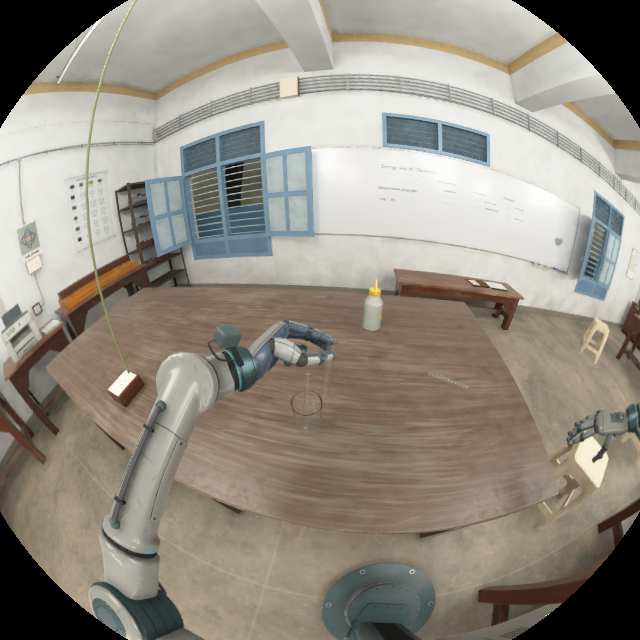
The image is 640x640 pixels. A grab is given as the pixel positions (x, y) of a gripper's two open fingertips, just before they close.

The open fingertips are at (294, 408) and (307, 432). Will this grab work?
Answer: Yes

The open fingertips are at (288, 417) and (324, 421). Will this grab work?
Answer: Yes

